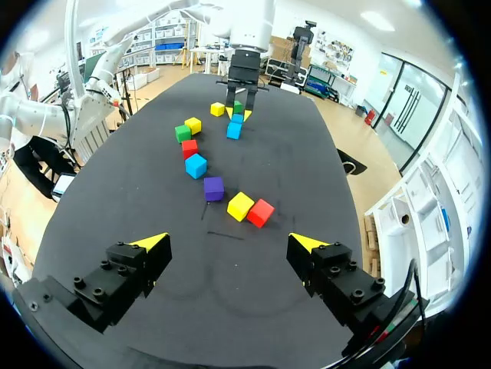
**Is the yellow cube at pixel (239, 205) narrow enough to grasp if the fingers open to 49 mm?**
Yes.

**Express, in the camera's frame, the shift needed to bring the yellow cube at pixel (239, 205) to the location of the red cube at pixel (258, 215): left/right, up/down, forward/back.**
Right: 28 mm, down: 15 mm, back: 6 mm.

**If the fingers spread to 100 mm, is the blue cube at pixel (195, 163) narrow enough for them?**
Yes.

